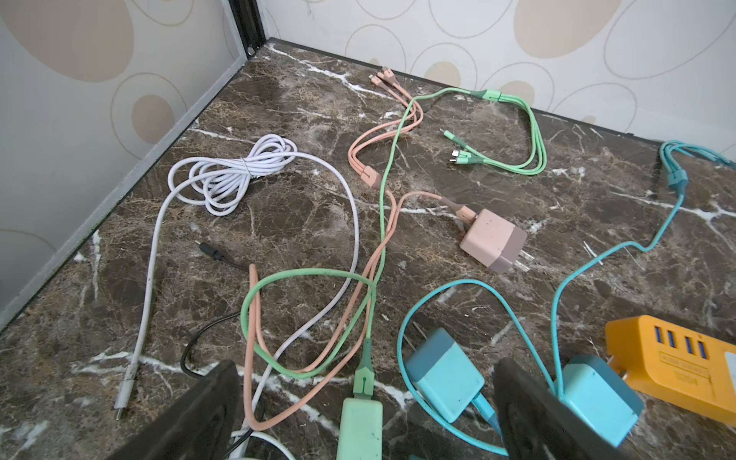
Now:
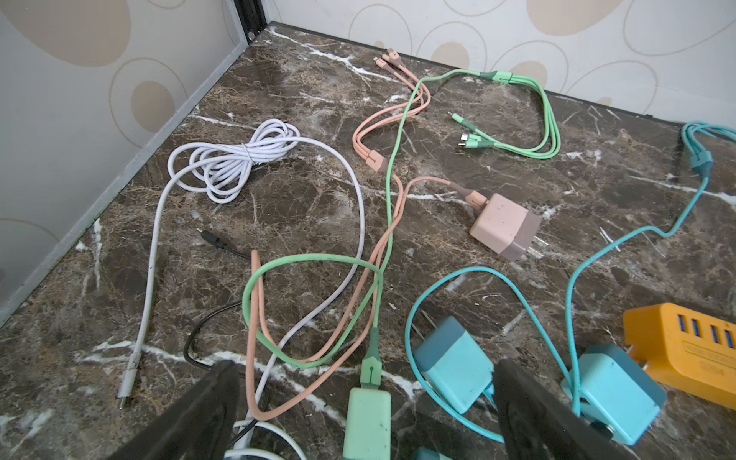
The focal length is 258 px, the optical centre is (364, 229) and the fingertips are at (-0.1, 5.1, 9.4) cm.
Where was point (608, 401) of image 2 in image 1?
[589, 410]
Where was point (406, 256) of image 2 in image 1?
[399, 269]
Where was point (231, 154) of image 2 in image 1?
[230, 168]
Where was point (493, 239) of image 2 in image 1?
[481, 253]
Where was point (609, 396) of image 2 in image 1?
[590, 405]
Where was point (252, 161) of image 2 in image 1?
[250, 175]
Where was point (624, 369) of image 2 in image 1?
[605, 379]
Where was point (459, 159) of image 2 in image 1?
[450, 174]
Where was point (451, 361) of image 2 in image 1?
[441, 371]
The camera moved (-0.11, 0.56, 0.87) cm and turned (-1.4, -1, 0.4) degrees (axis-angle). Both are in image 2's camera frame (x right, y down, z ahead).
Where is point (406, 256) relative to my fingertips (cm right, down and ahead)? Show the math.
In image 1: (399, 269)
Lens distortion: small
Corrected for the turn = (399, 269) rotated by (1.4, 1, -0.4) degrees = (404, 262)
Parallax in y = 262 − 256 = 6 px, too small to triangulate
Depth by eye ≈ 23.9 cm
Right of the camera ≈ 3.9 cm
Down from the camera ≈ 2.3 cm
From the fingertips = (right, down, depth) − fingertips = (3.9, 2.3, 23.9) − (-0.1, 5.1, 9.4) = (4.0, -2.8, 14.5) cm
Would the fingertips close on that exact spot? no
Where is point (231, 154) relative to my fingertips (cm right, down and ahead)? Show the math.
In image 1: (230, 168)
Lens distortion: small
Corrected for the turn = (230, 168) rotated by (1.4, 1, -0.4) degrees = (234, 163)
Parallax in y = 163 − 154 = 9 px, too small to triangulate
Depth by eye ≈ 25.9 cm
Right of the camera ≈ -13.4 cm
Down from the camera ≈ -7.1 cm
From the fingertips = (right, down, depth) − fingertips = (-13.4, -7.1, 25.9) − (-0.1, 5.1, 9.4) = (-13.3, -12.2, 16.5) cm
Would the fingertips close on that exact spot? no
